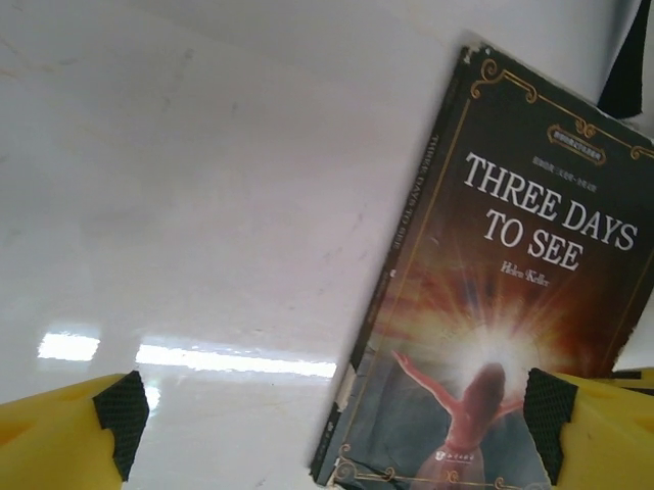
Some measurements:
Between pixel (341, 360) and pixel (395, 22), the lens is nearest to pixel (395, 22).
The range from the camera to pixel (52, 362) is fifteen centimetres.
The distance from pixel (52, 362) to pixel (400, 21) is nineteen centimetres.
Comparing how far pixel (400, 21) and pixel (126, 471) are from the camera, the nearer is pixel (126, 471).
